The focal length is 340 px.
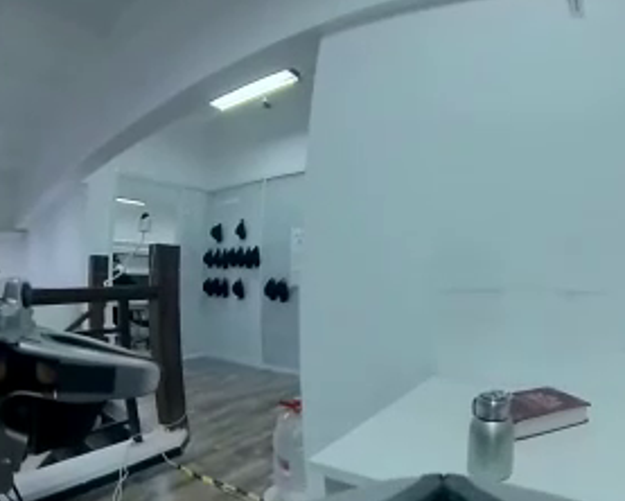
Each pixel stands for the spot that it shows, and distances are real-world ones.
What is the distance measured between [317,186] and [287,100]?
310.6 centimetres

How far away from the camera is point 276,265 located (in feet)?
14.01

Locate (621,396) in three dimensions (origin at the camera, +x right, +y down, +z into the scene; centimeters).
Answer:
(81.0, 38.3, 60.1)

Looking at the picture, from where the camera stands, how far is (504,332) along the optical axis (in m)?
0.87

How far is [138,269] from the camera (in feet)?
14.81

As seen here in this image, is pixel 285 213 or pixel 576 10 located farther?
pixel 285 213

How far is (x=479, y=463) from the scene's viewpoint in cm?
41.3

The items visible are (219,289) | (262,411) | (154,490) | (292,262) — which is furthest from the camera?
(219,289)

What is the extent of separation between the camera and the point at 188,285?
5.08 meters

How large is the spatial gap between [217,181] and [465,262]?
463.1 cm

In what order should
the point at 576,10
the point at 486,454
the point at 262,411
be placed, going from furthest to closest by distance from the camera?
the point at 262,411, the point at 576,10, the point at 486,454

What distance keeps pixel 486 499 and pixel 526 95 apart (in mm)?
1176

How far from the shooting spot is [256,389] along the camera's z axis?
352.0cm

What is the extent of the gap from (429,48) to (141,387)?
4.392ft

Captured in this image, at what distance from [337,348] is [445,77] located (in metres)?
1.05

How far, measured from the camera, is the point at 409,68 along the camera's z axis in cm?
119.0

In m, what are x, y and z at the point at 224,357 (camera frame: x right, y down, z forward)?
(-1.283, 1.448, 4.849)

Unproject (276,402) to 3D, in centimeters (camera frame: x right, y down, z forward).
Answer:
(-39.4, 137.8, 307.6)

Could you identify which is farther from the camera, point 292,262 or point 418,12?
point 292,262

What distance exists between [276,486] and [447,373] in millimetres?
1154

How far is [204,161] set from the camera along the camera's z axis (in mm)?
5243

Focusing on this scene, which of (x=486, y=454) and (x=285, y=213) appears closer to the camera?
(x=486, y=454)

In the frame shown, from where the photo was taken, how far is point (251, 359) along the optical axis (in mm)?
4490
